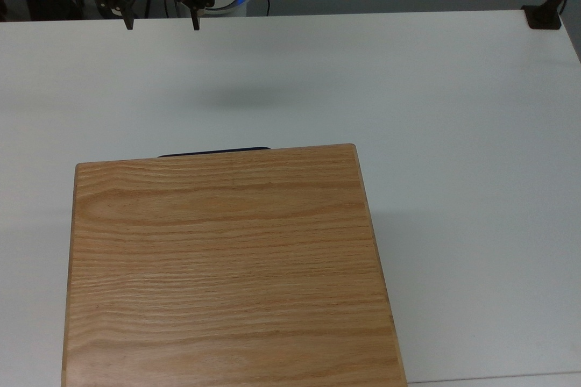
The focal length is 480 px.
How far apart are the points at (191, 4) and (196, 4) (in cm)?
0.6
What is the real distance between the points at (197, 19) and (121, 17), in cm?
10.3
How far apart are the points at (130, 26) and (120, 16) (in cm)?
1.8
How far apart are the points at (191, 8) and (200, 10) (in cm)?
1.7
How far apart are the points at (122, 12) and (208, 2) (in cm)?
11.7
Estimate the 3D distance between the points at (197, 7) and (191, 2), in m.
0.011
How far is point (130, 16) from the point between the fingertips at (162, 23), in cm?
4.3
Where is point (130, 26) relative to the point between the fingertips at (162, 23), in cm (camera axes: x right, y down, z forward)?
-4.3, 0.6, -0.6
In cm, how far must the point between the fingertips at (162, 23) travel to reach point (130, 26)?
4.4
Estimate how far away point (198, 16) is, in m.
0.643
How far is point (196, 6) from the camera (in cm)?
62.0
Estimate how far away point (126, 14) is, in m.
0.641
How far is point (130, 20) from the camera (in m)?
0.660
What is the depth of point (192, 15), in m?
0.636
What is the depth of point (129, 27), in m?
0.661
